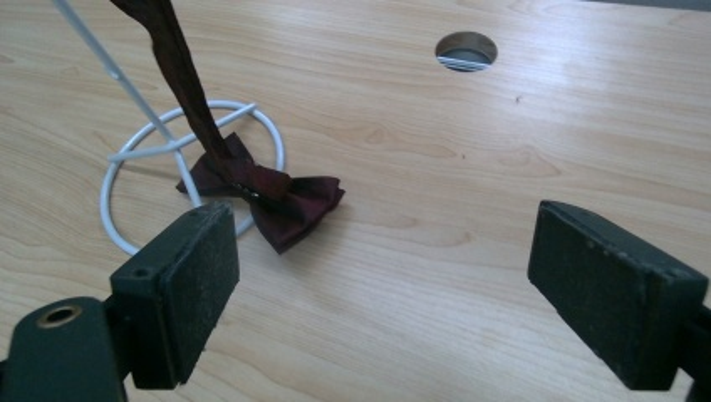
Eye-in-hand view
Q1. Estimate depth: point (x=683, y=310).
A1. Approx. 2.4 inches

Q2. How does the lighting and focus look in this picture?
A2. Fairly soft and slightly grainy, with some glare at the upper right.

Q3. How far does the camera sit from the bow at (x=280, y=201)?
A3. Approx. 8.3 inches

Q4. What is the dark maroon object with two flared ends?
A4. It is a bow tie with a dark strap.

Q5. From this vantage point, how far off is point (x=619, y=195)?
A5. Approx. 8.7 inches

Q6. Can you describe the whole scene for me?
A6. A dark maroon bow tie hangs by its strap next to a white wire stand with a round base, on a light wood-grain table. Two dark gripper fingers reach in from the lower left and right. There is a round hole in the tabletop near the top of the view.

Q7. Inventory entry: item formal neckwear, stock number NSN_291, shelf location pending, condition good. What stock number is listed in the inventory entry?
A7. NSN_291

